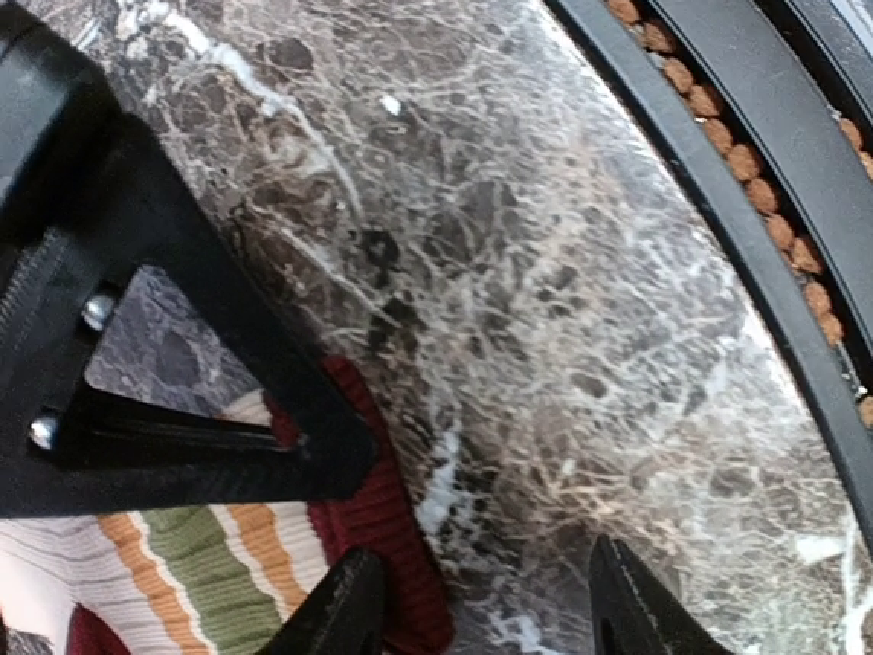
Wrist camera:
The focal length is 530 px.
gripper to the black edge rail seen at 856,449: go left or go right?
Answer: right
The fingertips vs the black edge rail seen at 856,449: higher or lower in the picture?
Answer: lower
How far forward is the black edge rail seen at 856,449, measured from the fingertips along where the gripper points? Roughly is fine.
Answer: 0.01 meters
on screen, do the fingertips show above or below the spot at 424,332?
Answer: below
